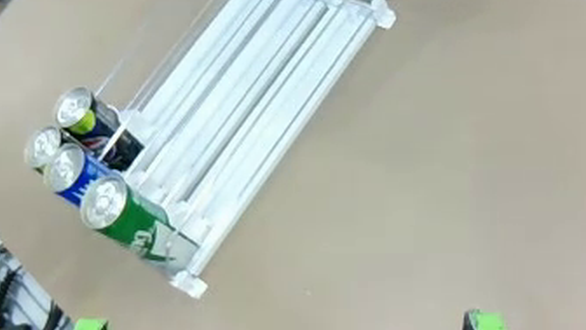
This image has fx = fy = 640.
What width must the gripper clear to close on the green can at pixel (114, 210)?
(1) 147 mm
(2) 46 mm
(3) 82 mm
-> 2
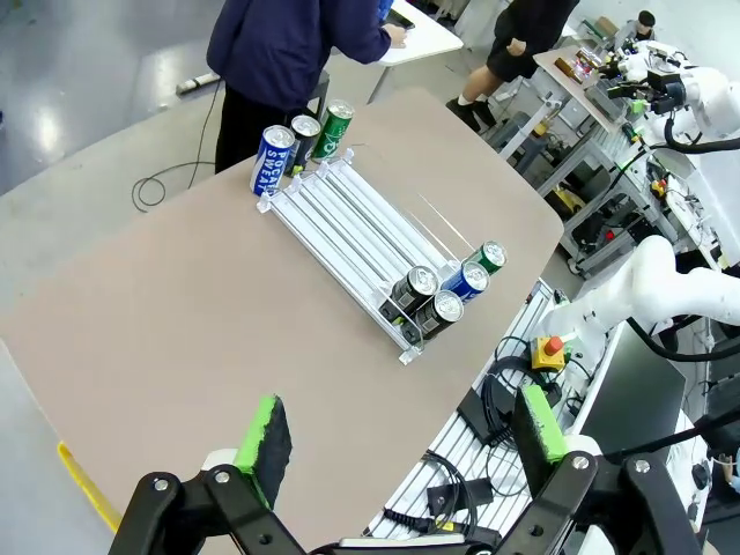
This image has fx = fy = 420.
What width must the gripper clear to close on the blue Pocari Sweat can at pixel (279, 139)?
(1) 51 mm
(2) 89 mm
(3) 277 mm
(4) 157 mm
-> 1
